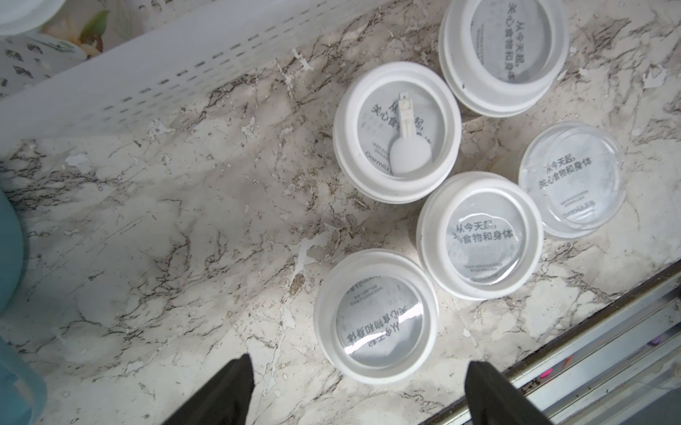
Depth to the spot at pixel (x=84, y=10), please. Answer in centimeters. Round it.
About 16 cm

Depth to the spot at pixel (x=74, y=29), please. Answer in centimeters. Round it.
About 16 cm

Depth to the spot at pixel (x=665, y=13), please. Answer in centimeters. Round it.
About 22 cm

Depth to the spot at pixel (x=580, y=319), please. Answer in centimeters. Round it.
About 22 cm

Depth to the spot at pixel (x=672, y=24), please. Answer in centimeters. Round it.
About 22 cm

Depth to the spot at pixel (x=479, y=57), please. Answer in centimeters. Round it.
About 15 cm

